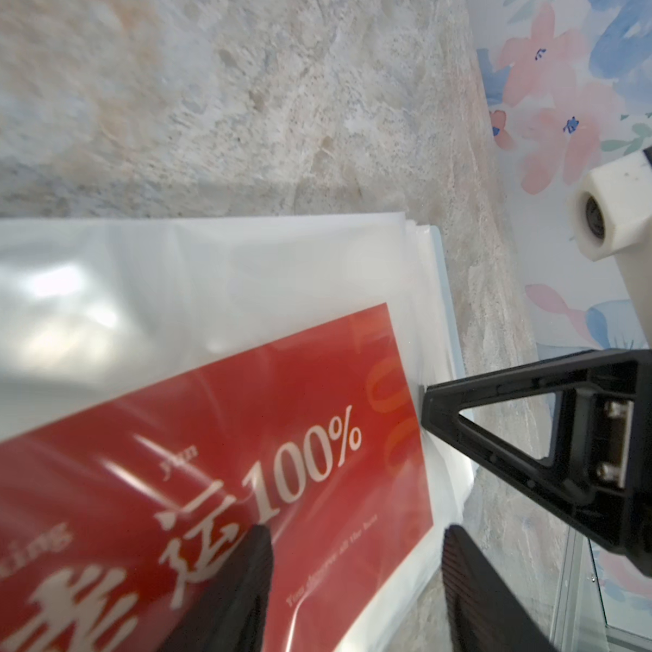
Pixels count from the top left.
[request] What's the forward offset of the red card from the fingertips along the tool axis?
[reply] About 26 millimeters.
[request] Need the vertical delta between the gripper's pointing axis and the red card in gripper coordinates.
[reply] 17 millimeters up.
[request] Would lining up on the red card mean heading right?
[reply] Nope.
